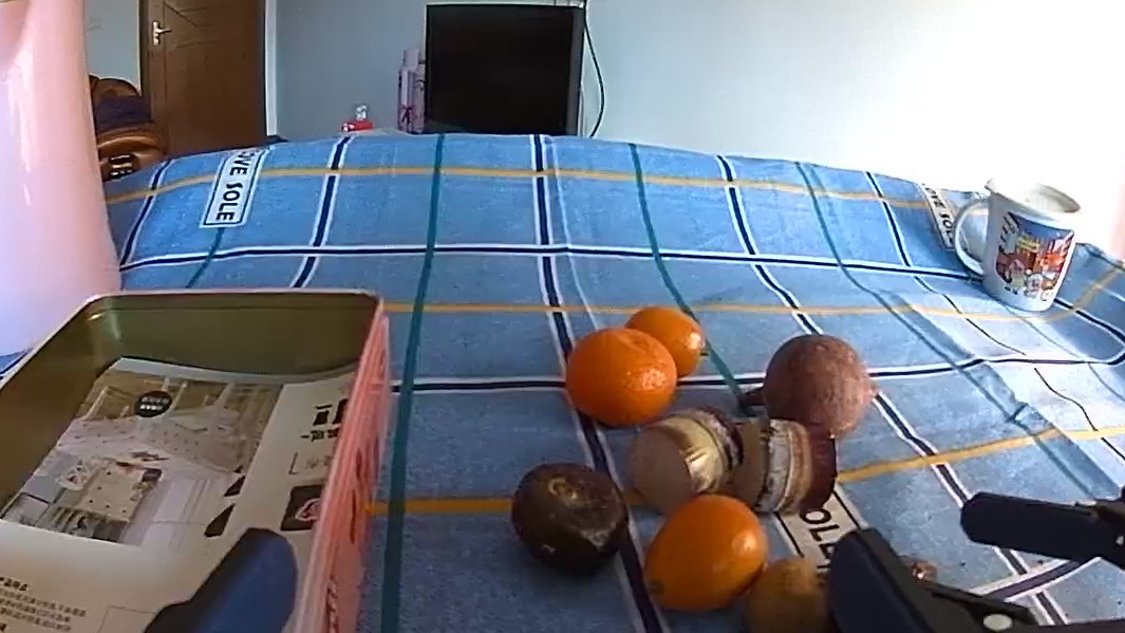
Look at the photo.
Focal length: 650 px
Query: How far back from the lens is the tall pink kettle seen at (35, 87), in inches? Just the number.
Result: 9.6
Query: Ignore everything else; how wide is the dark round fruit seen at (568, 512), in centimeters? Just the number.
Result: 3.7
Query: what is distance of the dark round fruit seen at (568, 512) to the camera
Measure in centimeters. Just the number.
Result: 19.6
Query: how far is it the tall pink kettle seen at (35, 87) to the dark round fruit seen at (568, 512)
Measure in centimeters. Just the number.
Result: 35.2
